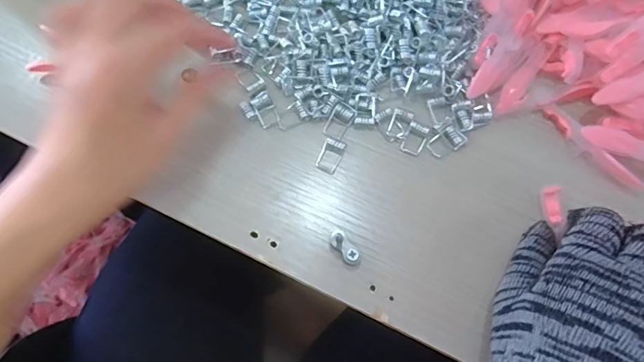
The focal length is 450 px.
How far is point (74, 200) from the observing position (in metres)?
0.239

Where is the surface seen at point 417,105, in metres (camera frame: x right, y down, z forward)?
(0.068, -0.053, 0.318)

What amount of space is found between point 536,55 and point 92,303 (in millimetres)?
500

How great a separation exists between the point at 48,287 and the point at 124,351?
54.8 centimetres

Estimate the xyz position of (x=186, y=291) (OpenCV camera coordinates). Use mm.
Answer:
(-151, 123, 500)

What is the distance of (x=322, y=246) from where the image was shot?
11.52 inches

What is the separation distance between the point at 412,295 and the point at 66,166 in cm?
21.1

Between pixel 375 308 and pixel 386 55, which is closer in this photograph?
pixel 375 308

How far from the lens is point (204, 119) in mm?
312

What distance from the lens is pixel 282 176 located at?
1.008 ft

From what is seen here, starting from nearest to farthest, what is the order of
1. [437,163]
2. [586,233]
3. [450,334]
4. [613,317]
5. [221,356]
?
1. [613,317]
2. [586,233]
3. [450,334]
4. [437,163]
5. [221,356]

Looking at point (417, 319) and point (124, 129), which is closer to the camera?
point (124, 129)

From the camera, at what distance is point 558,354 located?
0.699ft

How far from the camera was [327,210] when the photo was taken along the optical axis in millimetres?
301

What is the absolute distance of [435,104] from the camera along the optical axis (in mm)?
315

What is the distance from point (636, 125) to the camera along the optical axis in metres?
0.301

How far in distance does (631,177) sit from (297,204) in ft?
0.715

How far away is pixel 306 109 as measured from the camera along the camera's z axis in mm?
317

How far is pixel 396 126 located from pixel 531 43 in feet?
0.363

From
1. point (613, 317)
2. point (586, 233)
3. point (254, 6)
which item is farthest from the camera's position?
point (254, 6)

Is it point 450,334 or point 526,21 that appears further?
point 526,21

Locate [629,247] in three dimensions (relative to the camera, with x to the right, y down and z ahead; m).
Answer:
(0.156, 0.034, 0.228)
